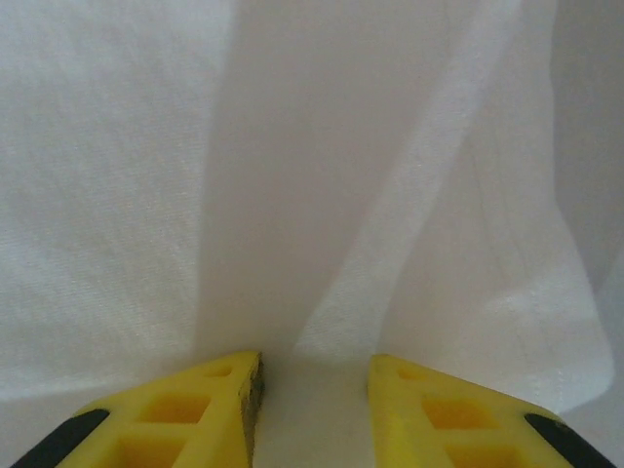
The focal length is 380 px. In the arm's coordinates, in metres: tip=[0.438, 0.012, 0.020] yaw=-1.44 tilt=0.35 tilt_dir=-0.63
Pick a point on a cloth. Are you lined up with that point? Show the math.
Cloth: pixel (390, 195)
Going straight down, the gripper lands at: (313, 365)
Gap right in the picture ≈ 0.019 m
Gap up in the picture ≈ 0.042 m
Picture right, in the arm's axes = (cos(yaw), sin(yaw)) = (cos(-1.44), sin(-1.44)) = (0.130, -0.991)
Picture up, in the arm's axes = (-sin(yaw), cos(yaw)) = (0.991, 0.130)
Move = gap right × picture right + gap up × picture up = 0.019 × (0.130, -0.991) + 0.042 × (0.991, 0.130) = (0.044, -0.013) m
New position = tip + move = (0.438, 0.012) + (0.044, -0.013) = (0.482, -0.001) m
Distance to move = √(0.044² + (-0.013)²) = 0.046 m
Lined up (within 0.02 m)? 0.046 ≥ 0.02, so no
